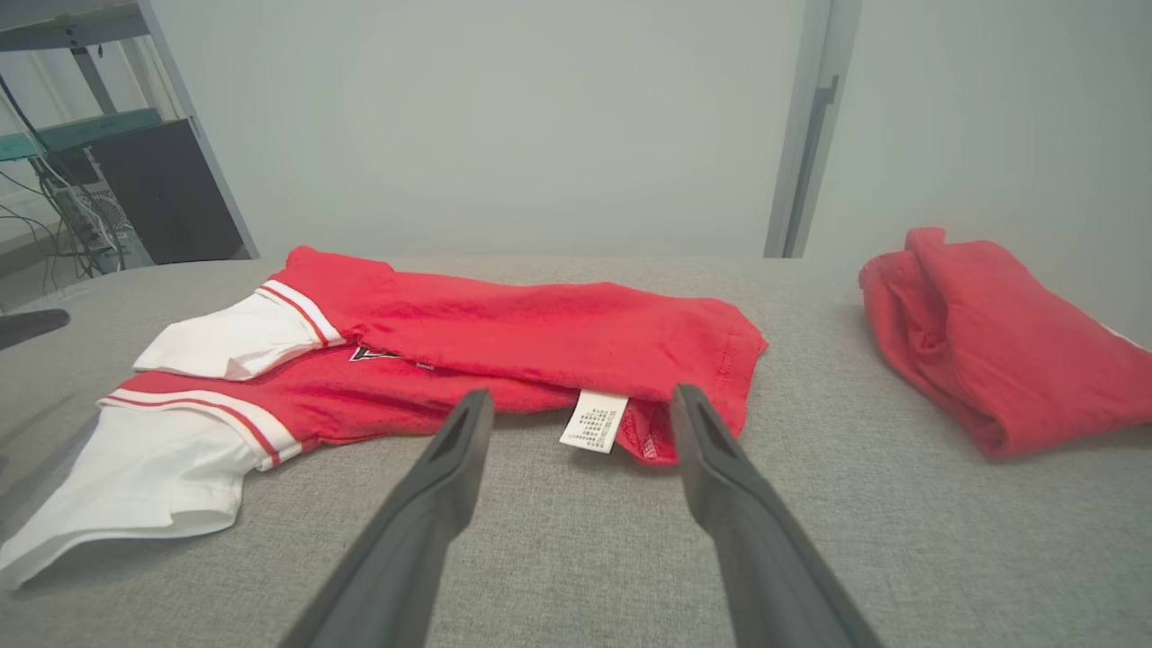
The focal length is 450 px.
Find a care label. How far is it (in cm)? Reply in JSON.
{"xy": [595, 421], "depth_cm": 20.8}
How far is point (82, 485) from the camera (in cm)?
20.5
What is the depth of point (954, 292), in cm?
23.4
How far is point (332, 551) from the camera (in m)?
0.190
